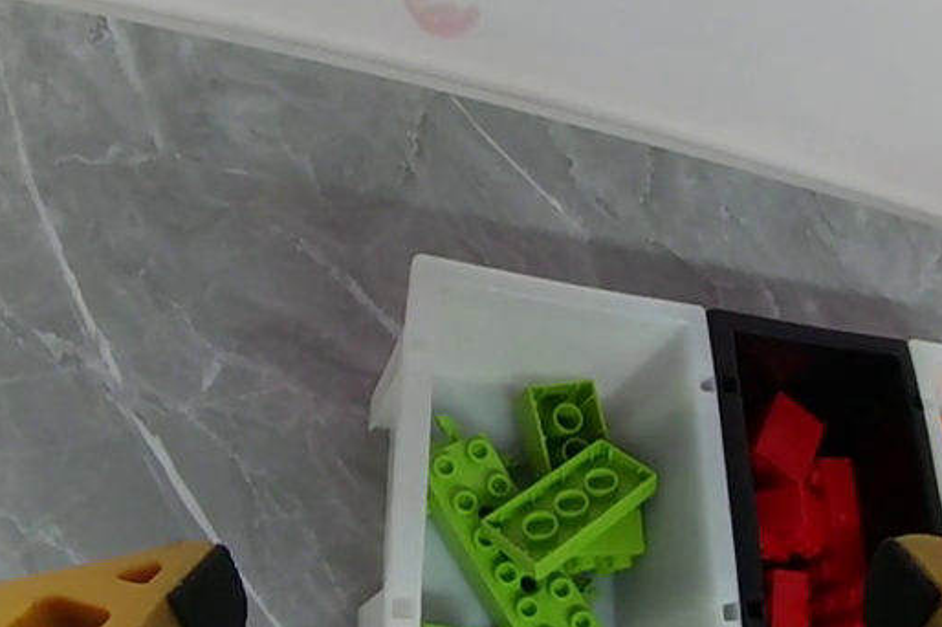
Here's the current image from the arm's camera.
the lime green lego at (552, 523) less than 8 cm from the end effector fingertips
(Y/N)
N
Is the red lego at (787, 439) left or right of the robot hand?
Hmm, right.
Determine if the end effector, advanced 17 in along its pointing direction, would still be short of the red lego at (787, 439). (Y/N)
N
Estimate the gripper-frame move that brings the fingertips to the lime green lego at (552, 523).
Move the gripper 0.4 cm to the left, 14.2 cm down and 12.9 cm forward.
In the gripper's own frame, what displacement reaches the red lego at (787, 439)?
The TCP reaches the red lego at (787, 439) after a tool-frame translation of 10.7 cm to the right, 16.8 cm down and 19.6 cm forward.
